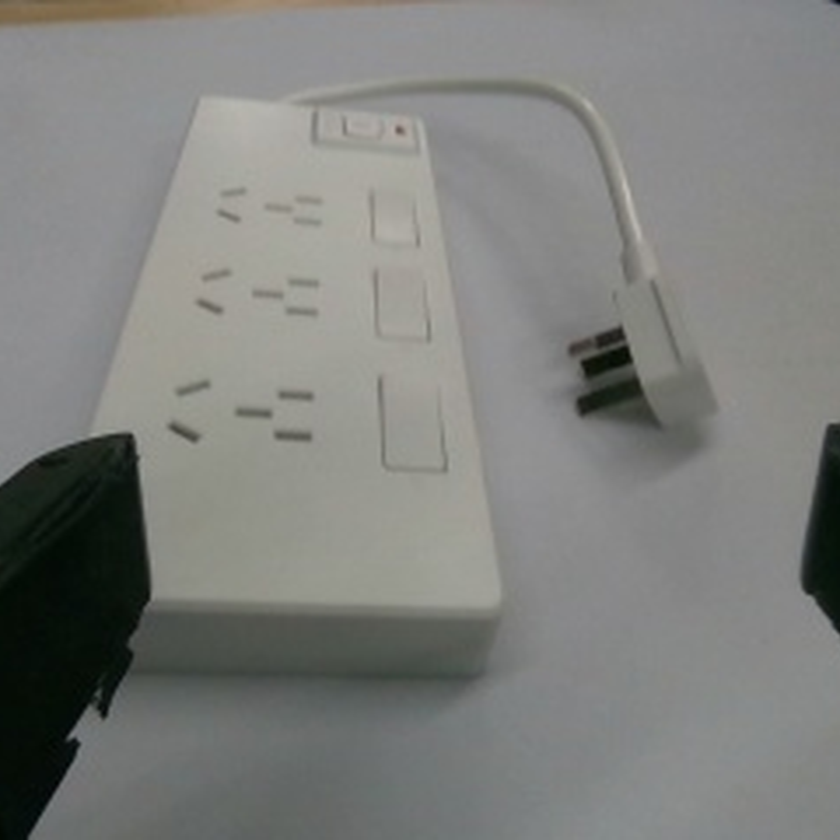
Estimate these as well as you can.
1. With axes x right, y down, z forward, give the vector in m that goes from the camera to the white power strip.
(-0.024, -0.005, 0.174)
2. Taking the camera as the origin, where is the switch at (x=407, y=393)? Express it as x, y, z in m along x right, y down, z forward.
(0.004, -0.006, 0.180)
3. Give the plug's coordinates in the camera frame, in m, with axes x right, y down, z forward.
(0.064, -0.016, 0.198)
